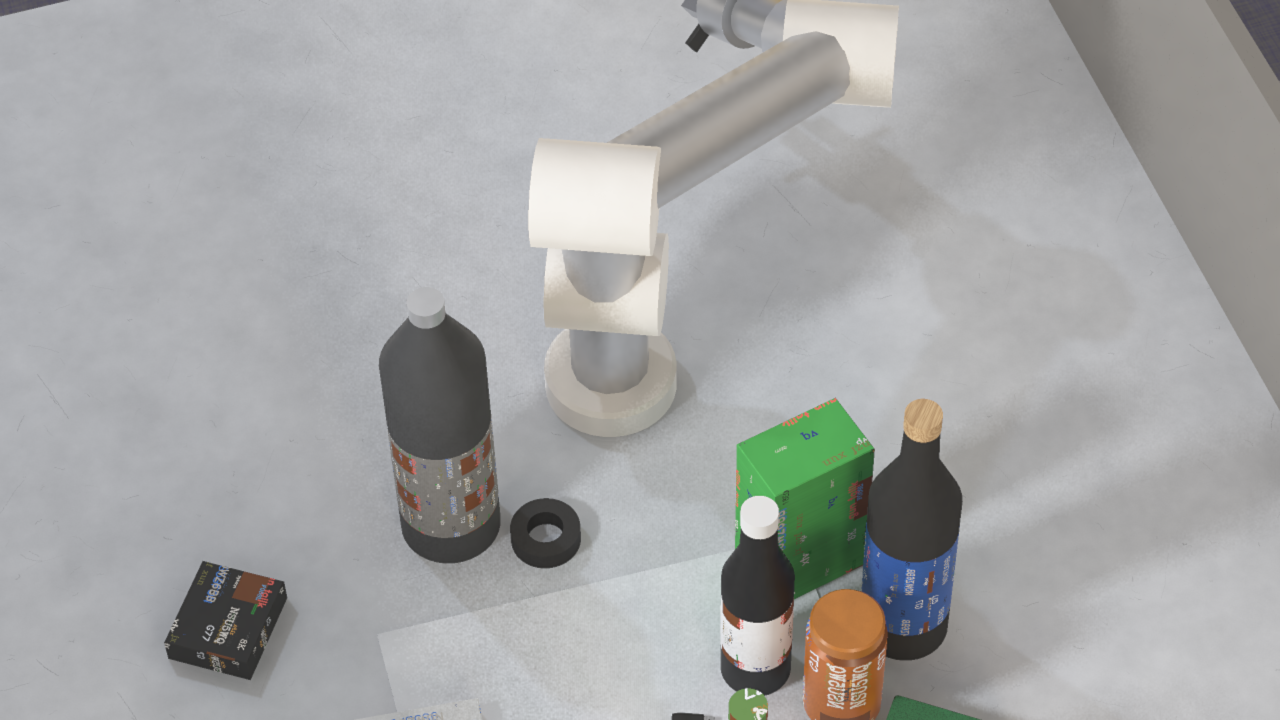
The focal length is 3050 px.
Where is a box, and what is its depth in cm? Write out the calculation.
Position in the image: (226, 620)
Edges: (204, 667), (247, 572)
Apparent span = sqrt((247 - 204)**2 + (667 - 572)**2) = 104 px
True span ~ 9.2 cm
Distance from the camera = focal length * true span / apparent span = 3050 * 9.2 / 104 = 269.8 cm
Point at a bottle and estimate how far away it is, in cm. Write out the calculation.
Position in the image: (757, 604)
Edges: (721, 595), (793, 596)
Apparent span = sqrt((793 - 721)**2 + (596 - 595)**2) = 72 px
True span ~ 5.8 cm
Distance from the camera = focal length * true span / apparent span = 3050 * 5.8 / 72 = 245.7 cm
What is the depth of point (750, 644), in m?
2.501
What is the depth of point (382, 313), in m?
2.826
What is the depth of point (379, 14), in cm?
305.9
